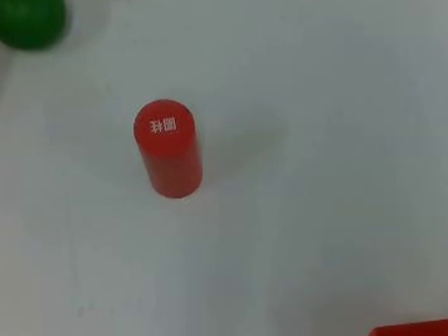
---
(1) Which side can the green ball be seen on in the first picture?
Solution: left
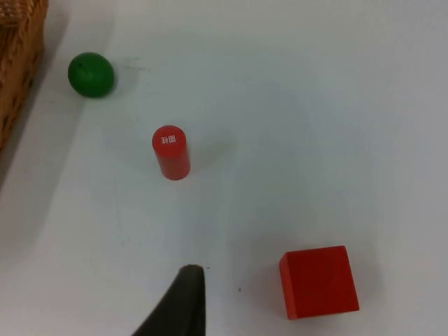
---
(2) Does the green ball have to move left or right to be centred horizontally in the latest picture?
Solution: right
